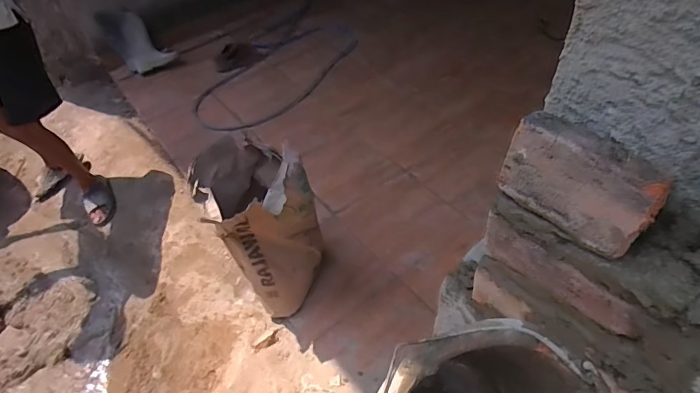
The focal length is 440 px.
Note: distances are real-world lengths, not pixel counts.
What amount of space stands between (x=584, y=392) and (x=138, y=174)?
198.9cm

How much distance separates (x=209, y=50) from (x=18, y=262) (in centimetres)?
130.8

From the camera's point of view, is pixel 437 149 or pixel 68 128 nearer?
pixel 437 149

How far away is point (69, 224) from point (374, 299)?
1.389 meters

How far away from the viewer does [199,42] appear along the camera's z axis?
7.563 ft

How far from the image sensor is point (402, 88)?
215.7 cm

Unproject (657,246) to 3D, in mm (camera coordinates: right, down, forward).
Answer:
(295, 48, 415)

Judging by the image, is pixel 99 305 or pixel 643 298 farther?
pixel 99 305

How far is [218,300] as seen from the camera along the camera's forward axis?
1573mm

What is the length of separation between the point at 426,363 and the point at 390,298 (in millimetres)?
1161

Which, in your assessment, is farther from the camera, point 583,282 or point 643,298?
point 583,282

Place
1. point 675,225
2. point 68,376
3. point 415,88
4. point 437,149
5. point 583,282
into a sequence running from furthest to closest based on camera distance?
point 415,88 > point 437,149 > point 68,376 > point 583,282 > point 675,225

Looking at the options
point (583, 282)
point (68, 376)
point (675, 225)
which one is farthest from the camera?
point (68, 376)

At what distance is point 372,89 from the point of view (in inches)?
85.94

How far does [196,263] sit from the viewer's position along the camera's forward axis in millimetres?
1661

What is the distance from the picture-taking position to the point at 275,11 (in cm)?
241.9

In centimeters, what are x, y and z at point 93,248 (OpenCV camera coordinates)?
(-106.2, 21.5, 182.2)

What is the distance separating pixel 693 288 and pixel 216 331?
1.413 metres

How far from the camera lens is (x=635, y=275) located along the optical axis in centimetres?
41.7

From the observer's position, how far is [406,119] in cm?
202.2

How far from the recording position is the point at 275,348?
4.578 feet

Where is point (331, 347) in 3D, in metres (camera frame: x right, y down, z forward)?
(-0.060, 0.492, 1.420)

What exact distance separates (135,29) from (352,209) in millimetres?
1569
